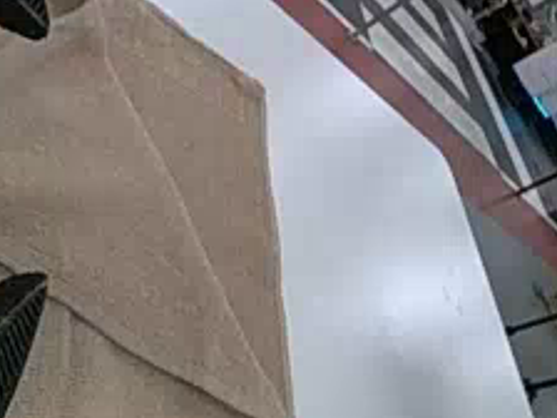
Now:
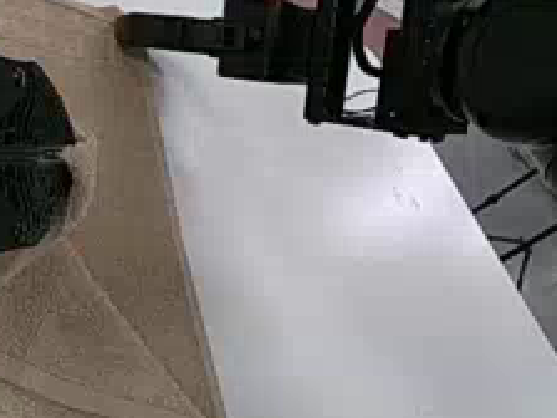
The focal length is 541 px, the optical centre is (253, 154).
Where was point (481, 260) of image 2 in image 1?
[506, 380]
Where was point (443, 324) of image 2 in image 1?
out of view
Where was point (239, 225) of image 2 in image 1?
[322, 277]
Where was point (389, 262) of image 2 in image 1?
[429, 351]
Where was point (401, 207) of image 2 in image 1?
[447, 306]
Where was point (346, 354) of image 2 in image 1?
out of view
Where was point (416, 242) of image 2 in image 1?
[454, 342]
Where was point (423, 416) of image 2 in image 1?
out of view
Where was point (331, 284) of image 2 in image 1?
[382, 354]
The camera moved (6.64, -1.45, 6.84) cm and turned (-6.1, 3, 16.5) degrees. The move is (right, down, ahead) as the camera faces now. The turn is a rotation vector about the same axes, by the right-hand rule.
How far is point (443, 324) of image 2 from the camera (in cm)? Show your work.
Match in image 1: out of view, so can't triangulate
Depth by eye: about 50.8 cm
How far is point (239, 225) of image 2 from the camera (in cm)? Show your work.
Match in image 1: (322, 277)
Lens distortion: small
Without the rotation = (322, 277) rotated by (6.1, -3, -16.5) degrees = (316, 198)
Shift in x = 316 - 239 = 77 px
Pixels from centre = 316 - 253 = 63 px
Depth = (focal length * move right - pixels from centre * move ahead) / shift = (541 * 6.64 - 63 * 6.84) / 77 = (3592.24 - 430.92) / 77 = 3161.32 / 77 = 41.1 cm
